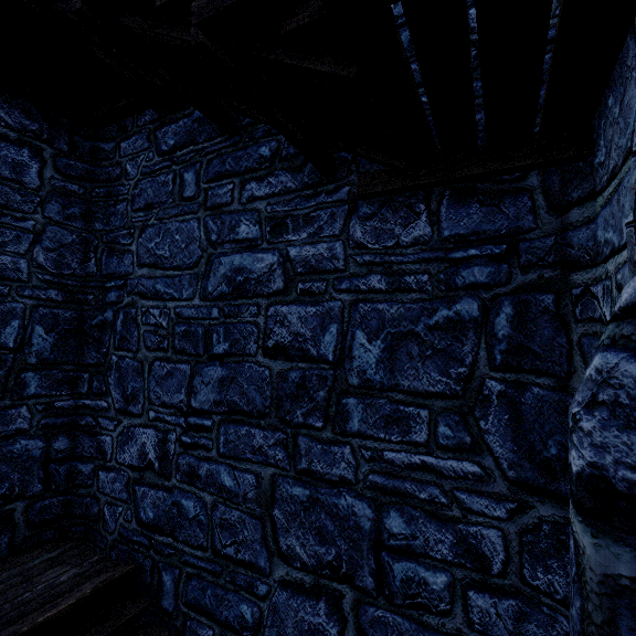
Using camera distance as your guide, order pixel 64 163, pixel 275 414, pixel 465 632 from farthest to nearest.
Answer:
pixel 64 163, pixel 275 414, pixel 465 632

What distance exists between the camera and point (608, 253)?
187 cm

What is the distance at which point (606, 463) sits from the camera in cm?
114

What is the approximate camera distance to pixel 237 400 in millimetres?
3822

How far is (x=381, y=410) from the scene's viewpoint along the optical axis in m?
3.08

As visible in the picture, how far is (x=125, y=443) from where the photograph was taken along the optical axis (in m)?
4.63

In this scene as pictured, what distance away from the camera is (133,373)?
4663 millimetres

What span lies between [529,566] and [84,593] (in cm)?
427

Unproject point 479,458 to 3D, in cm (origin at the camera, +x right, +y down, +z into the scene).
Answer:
(124, 108, 270)

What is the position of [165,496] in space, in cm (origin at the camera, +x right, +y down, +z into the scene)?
(-184, 214, 422)

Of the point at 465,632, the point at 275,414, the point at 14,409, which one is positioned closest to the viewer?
the point at 465,632

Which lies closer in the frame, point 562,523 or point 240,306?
point 562,523

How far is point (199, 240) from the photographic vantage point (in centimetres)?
428

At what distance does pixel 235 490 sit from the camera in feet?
12.3

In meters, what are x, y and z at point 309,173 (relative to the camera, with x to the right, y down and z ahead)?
(-0.08, -1.47, 3.62)

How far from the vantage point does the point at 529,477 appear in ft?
8.27

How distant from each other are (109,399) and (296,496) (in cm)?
309

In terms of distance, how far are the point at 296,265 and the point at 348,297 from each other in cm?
68

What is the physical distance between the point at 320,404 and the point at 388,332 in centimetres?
95

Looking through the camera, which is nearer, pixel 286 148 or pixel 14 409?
pixel 286 148

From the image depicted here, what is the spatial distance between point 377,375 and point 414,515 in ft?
3.82

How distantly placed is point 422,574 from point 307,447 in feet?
4.49

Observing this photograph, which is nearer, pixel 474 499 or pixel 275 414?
pixel 474 499
